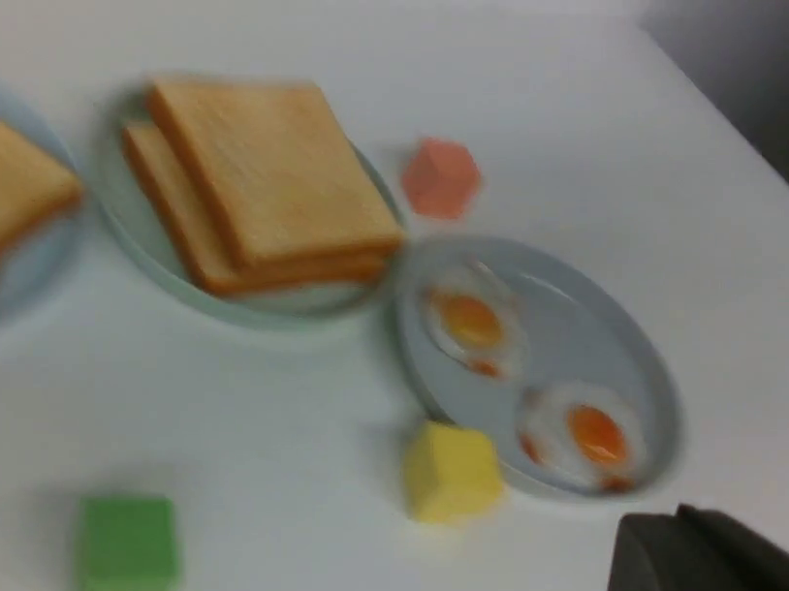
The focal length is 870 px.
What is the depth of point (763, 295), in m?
0.695
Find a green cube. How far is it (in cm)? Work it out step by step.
Position in the image: (127, 536)
Edges: (77, 558), (178, 555)
Apparent span = sqrt((178 - 77)**2 + (558 - 555)**2) = 101 px
True span ~ 3.7 cm
Depth = focal length * true span / apparent span = 870 * 3.7 / 101 = 31.9 cm
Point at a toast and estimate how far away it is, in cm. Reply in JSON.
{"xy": [252, 132], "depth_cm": 47.9}
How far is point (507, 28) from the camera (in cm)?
79.6
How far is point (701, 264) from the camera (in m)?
0.684
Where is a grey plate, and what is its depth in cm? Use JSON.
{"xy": [592, 347], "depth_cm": 56.0}
